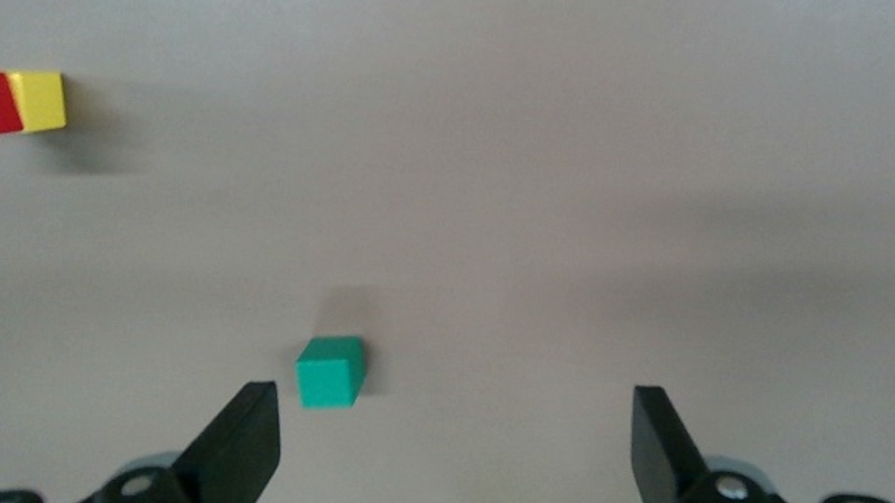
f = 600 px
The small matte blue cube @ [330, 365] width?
6.4 cm
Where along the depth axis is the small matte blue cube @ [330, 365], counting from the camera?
55.5 cm
